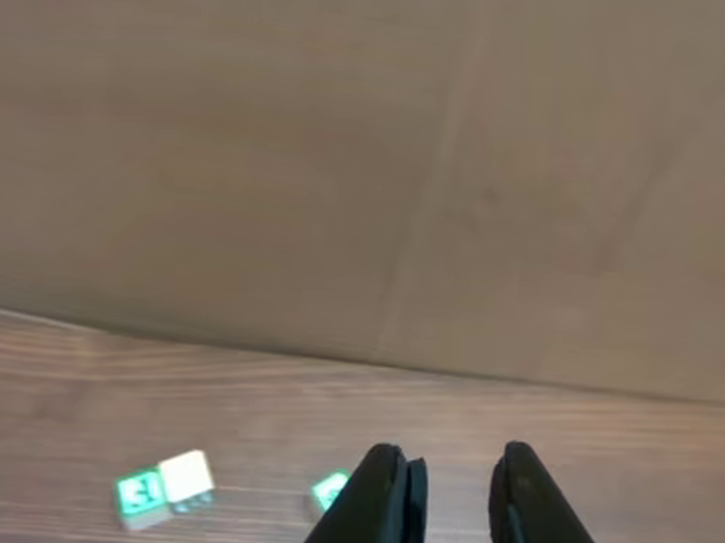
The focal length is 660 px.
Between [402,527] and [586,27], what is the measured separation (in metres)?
0.292

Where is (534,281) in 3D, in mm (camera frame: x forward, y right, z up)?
(479, 128, -7)

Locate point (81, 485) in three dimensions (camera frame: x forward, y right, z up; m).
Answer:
(0.513, -0.205, -0.158)

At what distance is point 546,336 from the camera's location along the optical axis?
537 mm

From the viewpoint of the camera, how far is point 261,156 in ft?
1.337

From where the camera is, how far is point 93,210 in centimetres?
47.0

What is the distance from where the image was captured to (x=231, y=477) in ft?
1.730

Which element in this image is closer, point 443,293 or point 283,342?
point 443,293

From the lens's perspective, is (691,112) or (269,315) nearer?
(691,112)

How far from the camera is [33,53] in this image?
36.7cm

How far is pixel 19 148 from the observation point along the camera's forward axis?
0.430m

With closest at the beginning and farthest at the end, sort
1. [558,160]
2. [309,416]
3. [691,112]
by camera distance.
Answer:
[691,112] → [558,160] → [309,416]

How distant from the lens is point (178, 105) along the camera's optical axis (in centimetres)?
38.3

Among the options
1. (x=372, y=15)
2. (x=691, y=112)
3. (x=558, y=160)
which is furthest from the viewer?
(x=558, y=160)

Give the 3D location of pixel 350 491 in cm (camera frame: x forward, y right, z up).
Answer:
(8.0, -0.1, -2.6)

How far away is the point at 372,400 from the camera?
22.78 inches

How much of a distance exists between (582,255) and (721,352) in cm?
19.4

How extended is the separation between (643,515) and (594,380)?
12.1 cm

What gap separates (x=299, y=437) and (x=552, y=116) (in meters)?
0.336

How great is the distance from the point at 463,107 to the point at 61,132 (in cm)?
24.2

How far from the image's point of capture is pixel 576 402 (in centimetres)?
59.8

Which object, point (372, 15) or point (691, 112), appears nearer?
point (372, 15)

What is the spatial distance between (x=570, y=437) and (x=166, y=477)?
1.105ft
